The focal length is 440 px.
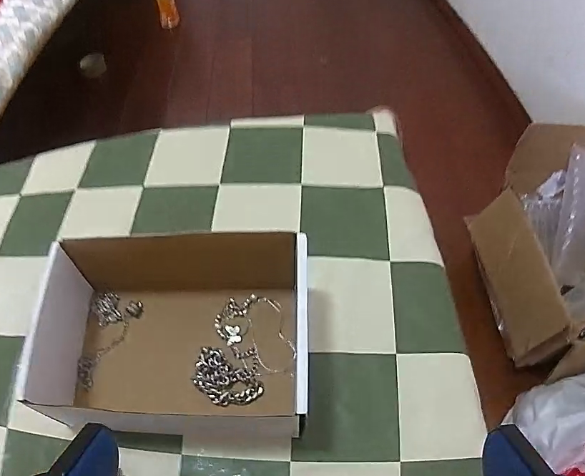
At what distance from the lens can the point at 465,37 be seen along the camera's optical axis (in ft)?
4.550

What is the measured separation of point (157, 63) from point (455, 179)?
99.7 cm

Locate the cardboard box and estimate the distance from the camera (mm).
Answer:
(44,316), 265 mm

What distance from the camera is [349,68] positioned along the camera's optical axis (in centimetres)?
130.1

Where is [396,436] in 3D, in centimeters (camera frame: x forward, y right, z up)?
(27.9, 7.3, -13.7)

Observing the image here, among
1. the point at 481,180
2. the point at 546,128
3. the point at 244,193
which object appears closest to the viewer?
the point at 244,193

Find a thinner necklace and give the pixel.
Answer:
(106, 316)

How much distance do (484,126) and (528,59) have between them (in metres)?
0.244

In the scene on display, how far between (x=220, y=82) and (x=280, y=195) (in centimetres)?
98.0

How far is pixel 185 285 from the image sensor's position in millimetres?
341

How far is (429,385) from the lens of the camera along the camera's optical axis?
30.0cm

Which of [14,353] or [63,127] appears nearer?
[14,353]

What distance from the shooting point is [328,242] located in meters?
0.372

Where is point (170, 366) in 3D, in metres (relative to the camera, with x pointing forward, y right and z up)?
(0.310, -0.092, -0.094)

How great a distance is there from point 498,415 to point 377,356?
55.1 centimetres

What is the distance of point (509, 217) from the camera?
28.80 inches

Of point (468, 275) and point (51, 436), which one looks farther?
point (468, 275)

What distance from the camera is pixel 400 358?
31.3cm

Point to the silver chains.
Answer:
[227,374]

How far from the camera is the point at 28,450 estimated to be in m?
0.267
